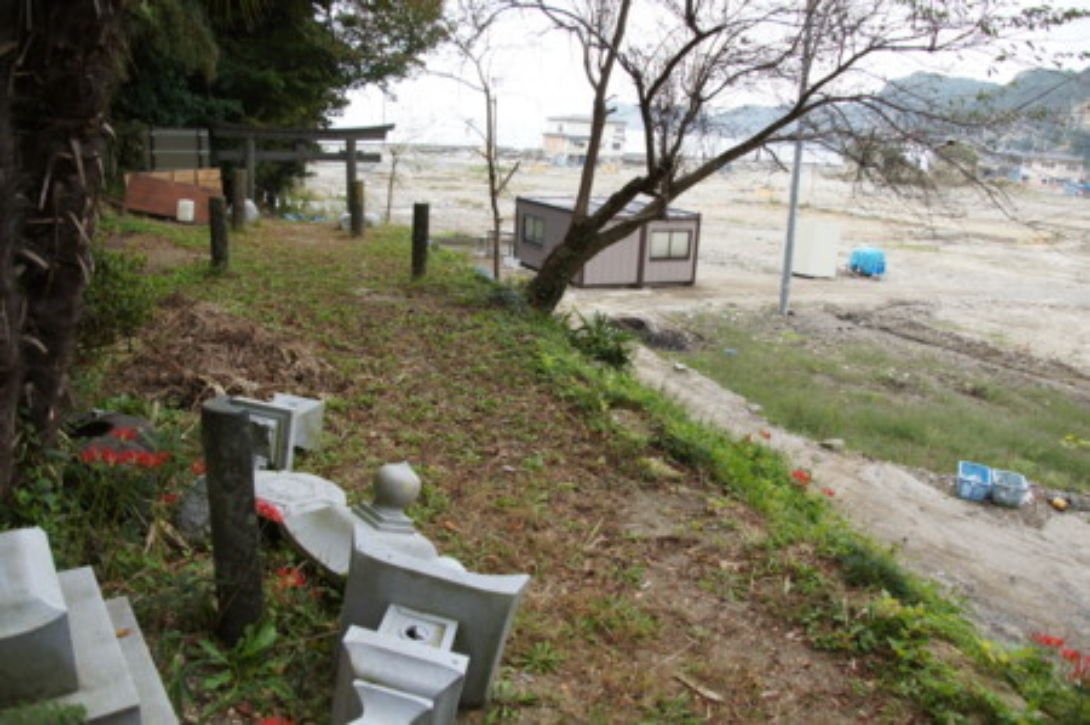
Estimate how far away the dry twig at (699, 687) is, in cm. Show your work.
Endpoints: (673, 675), (723, 702)
True size ~ 17.0 cm
Size in pixels = sqrt((723 - 673)**2 + (702 - 675)**2) = 57 px
Focal length ~ 820 px
Depth = focal length * true size / size in pixels = 820 * 17.0 / 57 = 244.6 cm
